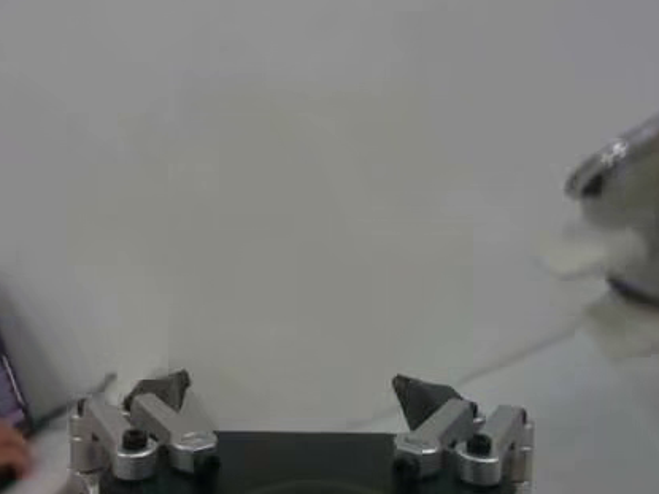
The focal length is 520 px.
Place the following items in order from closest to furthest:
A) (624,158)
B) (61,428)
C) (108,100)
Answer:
(624,158), (61,428), (108,100)

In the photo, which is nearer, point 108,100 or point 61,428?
point 61,428

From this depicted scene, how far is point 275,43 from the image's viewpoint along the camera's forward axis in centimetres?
64.0

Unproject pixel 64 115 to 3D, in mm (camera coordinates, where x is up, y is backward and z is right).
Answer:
(176, -663, -354)

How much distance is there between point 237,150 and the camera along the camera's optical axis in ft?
2.165

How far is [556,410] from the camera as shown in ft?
1.787

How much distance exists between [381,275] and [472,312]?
121mm

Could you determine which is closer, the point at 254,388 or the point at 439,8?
the point at 439,8

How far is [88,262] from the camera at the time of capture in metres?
0.688

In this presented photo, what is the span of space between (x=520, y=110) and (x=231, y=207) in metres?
0.367

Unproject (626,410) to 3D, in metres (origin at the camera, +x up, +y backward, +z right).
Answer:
(-0.148, -0.500, 0.267)

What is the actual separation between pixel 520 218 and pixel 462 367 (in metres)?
0.199

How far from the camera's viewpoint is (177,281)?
2.249 ft

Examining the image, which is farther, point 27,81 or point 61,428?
point 27,81

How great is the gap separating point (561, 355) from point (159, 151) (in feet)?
1.807

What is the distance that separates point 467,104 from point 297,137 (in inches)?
8.09

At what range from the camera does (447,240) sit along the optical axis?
2.181ft

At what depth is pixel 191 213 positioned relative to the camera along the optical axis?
67.3 centimetres

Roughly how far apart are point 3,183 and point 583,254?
70.2 centimetres

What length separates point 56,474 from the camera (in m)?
0.429

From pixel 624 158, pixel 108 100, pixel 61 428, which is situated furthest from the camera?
pixel 108 100

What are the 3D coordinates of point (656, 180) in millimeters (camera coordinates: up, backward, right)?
(54, -452, 263)

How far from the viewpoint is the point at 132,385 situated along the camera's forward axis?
65.7 cm
